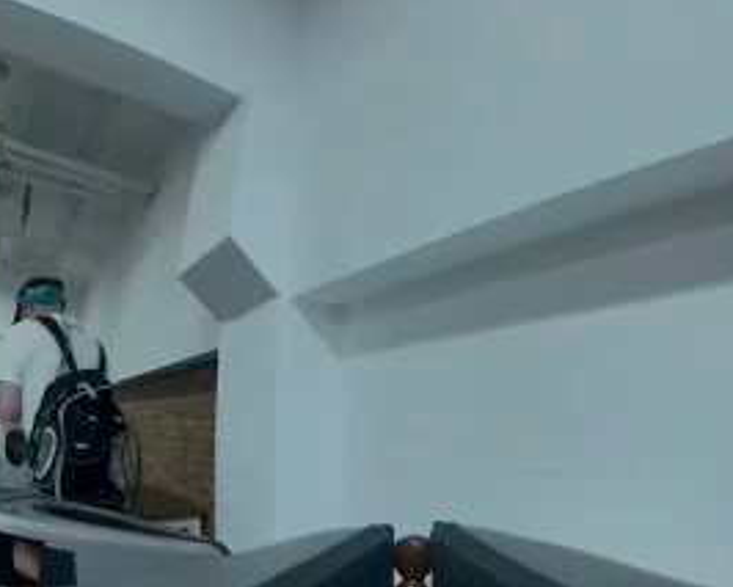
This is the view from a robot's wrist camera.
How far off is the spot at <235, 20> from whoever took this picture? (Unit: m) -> 1.347 m.
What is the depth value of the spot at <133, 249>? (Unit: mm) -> 3323 mm.
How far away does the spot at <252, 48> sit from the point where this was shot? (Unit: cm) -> 137.2 cm.
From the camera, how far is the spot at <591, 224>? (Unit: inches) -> 27.8 in.
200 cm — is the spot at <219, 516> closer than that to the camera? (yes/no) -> Yes.
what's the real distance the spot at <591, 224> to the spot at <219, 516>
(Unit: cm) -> 128.2 cm.
